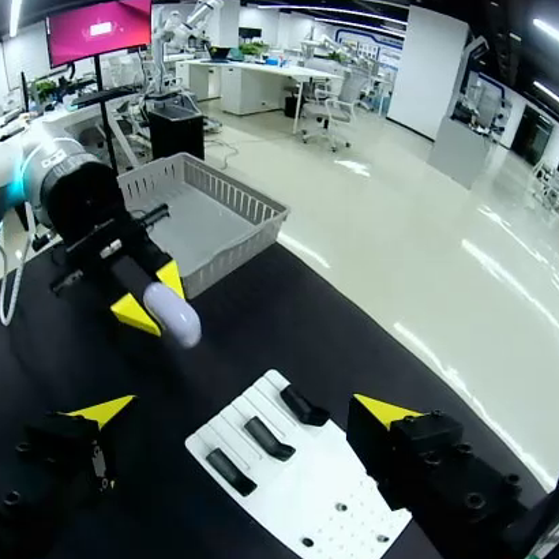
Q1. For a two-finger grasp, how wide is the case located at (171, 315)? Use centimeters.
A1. 2.6 centimetres

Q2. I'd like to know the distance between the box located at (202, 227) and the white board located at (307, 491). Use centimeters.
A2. 49.5 centimetres

